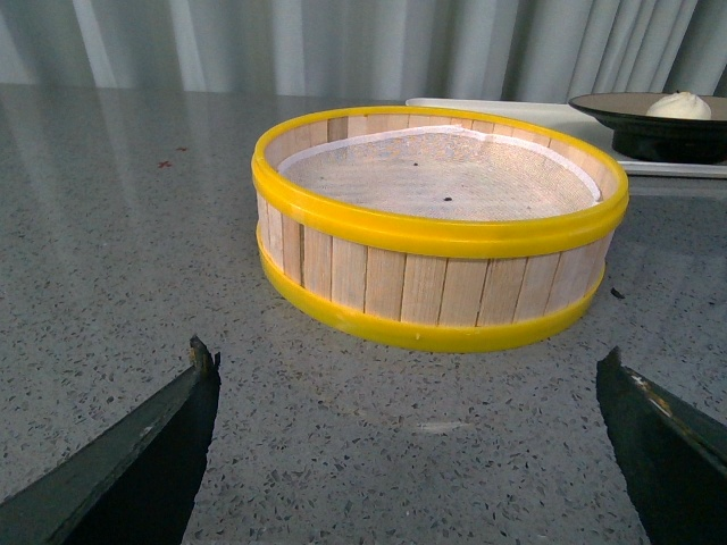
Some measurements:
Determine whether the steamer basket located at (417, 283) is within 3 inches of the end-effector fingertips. No.
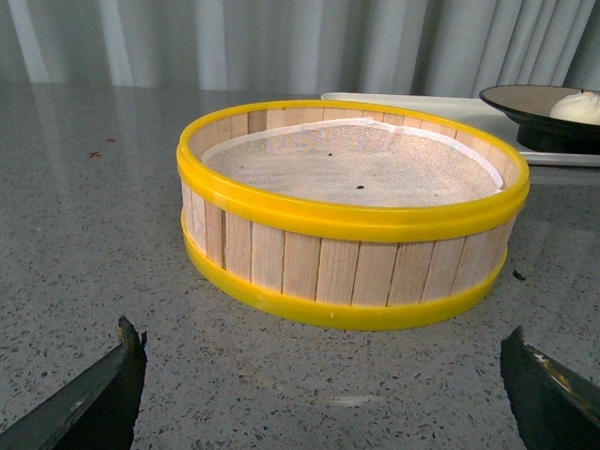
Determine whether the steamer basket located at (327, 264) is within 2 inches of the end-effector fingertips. No.
